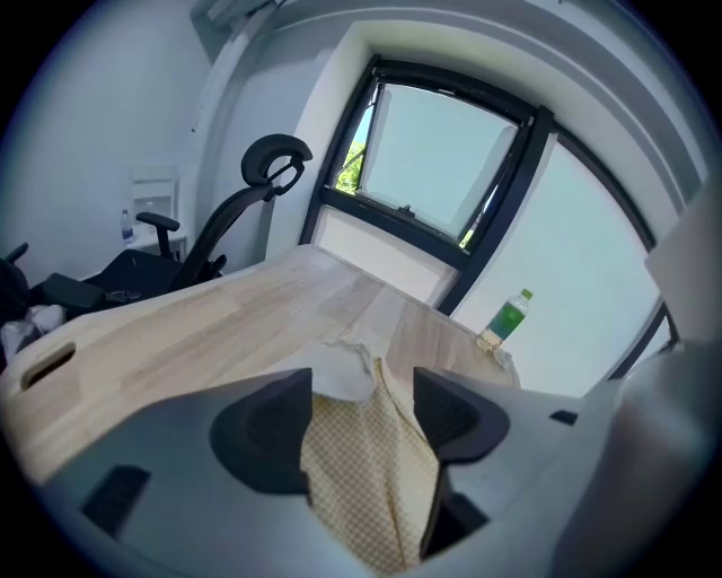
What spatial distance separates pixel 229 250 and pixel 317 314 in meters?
1.017

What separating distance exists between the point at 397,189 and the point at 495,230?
660mm

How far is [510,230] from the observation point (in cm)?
62.2

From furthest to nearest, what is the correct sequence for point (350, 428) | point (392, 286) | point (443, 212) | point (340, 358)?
point (443, 212), point (392, 286), point (340, 358), point (350, 428)

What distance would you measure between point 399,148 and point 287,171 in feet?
2.265

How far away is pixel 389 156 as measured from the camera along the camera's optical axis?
0.909 m

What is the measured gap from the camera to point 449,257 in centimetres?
74.7

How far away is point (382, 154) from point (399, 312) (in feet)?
3.410

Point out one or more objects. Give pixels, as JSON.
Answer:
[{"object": "cloth", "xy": [367, 475]}]

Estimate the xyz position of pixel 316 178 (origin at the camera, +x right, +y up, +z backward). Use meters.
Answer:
(-0.245, 0.587, -0.816)

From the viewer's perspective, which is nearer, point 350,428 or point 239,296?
point 350,428

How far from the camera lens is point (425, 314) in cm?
45.9

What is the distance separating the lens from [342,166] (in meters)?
0.861

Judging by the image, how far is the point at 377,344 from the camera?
0.945 feet

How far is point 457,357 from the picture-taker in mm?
341

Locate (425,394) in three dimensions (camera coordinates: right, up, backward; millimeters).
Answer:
(32, -55, -75)

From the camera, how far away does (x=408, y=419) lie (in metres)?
0.182

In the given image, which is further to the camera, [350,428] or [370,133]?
[370,133]
